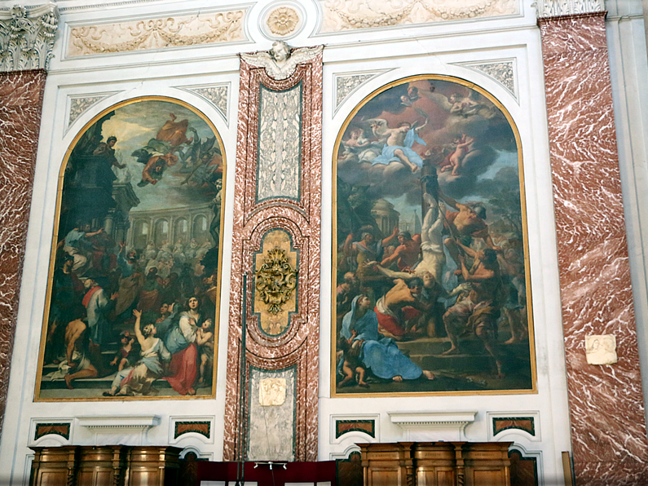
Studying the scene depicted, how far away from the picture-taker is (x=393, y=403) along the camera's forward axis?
1037 cm

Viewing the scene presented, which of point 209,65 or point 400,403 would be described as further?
point 209,65

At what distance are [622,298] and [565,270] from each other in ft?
2.62

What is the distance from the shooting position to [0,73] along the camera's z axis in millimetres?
12974

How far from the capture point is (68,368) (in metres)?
11.3

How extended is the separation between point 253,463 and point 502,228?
4.64m

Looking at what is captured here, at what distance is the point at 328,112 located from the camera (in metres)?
11.9

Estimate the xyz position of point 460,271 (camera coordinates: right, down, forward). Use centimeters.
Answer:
(190, 40, 1074)

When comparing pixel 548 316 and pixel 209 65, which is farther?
pixel 209 65

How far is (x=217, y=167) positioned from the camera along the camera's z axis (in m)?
11.9

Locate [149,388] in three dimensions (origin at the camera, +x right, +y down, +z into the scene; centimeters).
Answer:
(-248, 207, 1103)

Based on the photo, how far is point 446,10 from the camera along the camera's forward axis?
39.3 ft

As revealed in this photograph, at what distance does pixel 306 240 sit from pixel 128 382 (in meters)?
3.24

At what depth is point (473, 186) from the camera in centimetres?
1110

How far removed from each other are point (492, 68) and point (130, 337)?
668 centimetres

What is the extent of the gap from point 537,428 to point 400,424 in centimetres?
175

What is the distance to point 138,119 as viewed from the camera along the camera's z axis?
1249 centimetres

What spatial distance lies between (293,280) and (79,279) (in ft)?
10.9

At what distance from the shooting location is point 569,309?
33.4 feet

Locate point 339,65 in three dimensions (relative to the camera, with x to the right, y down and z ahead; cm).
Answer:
(24, -277, 1208)

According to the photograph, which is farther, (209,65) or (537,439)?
(209,65)
